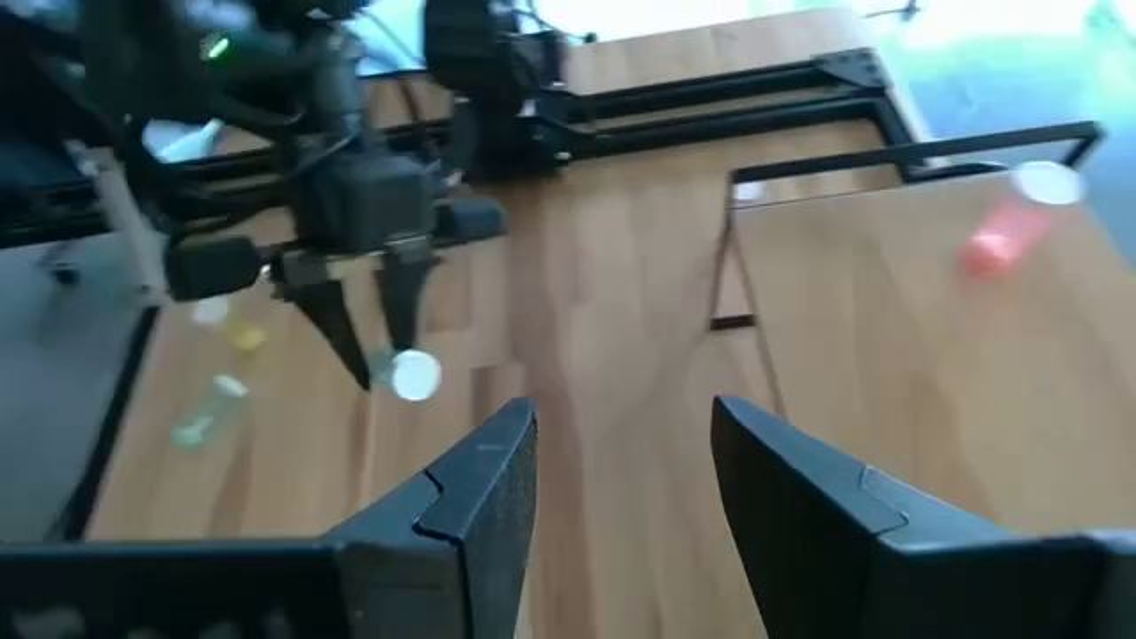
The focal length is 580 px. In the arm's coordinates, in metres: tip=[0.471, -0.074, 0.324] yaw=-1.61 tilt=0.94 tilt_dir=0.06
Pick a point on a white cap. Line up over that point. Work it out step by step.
White cap: at (1048, 183)
Where the gripper would land: (659, 610)
Error right in the image ≈ 0.195 m
Error up in the image ≈ 0.155 m
Image right, in the arm's axes = (cos(yaw), sin(yaw)) = (cos(-1.61), sin(-1.61)) = (-0.039, -0.999)
Image up, in the arm's axes = (-sin(yaw), cos(yaw)) = (0.999, -0.039)
Move = error right · image right + error up · image up = 0.195 · (-0.039, -0.999) + 0.155 · (0.999, -0.039) = (0.147, -0.201) m
Goal = tip + move = (0.471, -0.074) + (0.147, -0.201) = (0.618, -0.275) m
Length of the move = √(0.147² + (-0.201)²) = 0.249 m
Lined up to begin with (within 0.02 m)? 0.249 ≥ 0.02, so no
